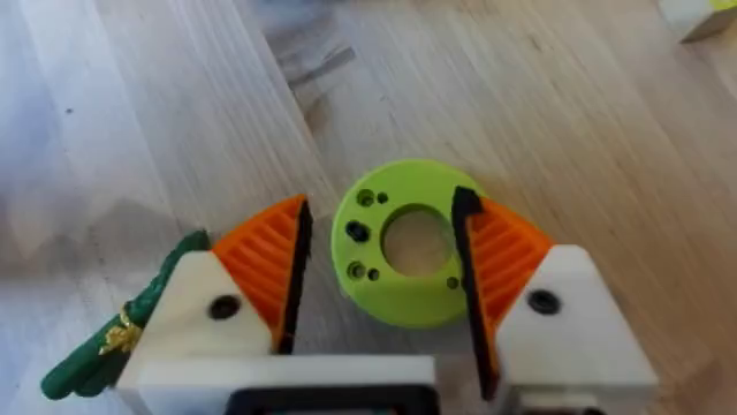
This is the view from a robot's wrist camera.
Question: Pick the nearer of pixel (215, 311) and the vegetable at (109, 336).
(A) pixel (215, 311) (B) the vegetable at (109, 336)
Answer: A

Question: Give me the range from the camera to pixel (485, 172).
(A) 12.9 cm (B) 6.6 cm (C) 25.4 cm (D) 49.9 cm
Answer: C

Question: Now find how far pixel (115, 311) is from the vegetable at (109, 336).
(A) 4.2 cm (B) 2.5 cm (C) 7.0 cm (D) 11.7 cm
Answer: B

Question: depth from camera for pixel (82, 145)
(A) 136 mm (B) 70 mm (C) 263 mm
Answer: C

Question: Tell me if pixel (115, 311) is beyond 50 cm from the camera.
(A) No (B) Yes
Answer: A

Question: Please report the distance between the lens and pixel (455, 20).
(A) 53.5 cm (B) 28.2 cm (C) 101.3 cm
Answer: B

